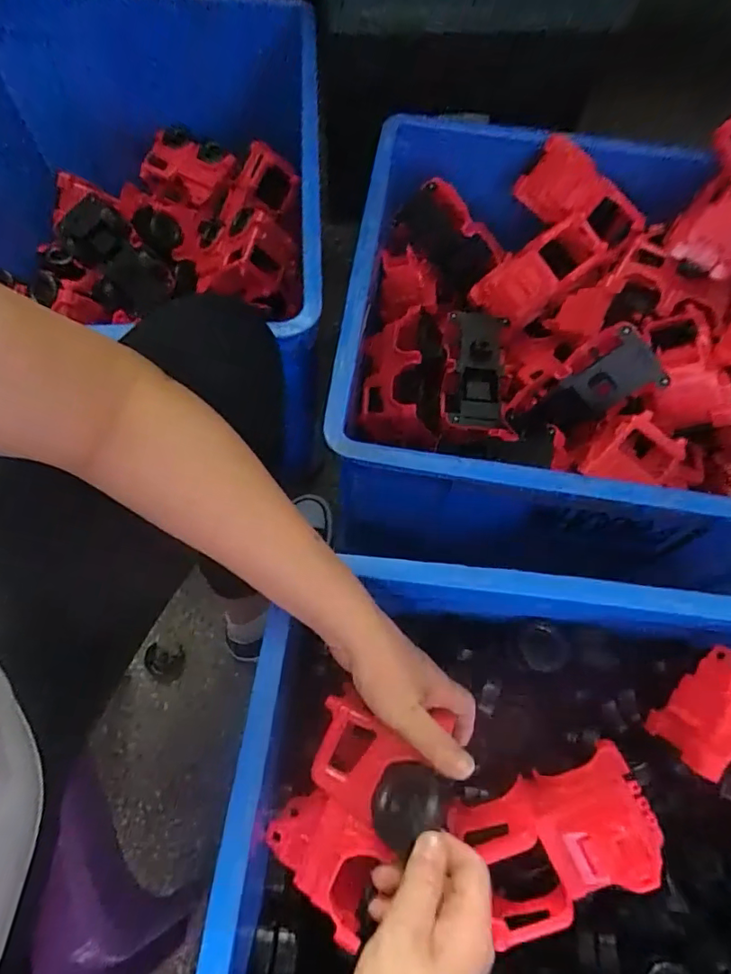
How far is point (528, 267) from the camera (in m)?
0.609
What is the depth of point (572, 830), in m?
0.366
